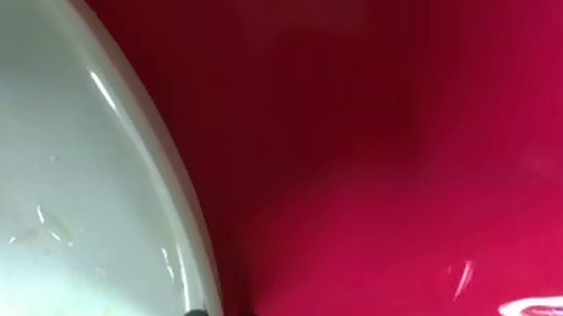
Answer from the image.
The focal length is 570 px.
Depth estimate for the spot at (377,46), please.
About 77 mm

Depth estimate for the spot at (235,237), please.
About 95 mm

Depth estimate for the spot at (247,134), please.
About 87 mm

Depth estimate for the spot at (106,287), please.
About 101 mm

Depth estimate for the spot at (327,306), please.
About 97 mm

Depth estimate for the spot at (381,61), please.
About 78 mm

